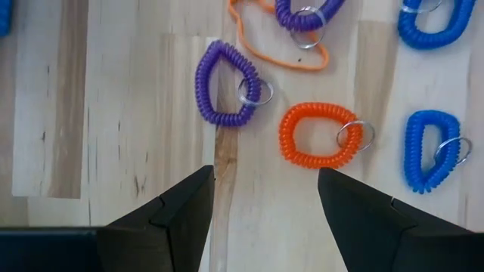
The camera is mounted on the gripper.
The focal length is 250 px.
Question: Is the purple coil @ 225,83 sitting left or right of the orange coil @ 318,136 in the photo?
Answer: left

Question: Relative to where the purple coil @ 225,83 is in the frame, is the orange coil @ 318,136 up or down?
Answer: down

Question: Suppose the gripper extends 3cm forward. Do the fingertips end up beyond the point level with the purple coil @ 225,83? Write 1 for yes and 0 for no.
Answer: 0

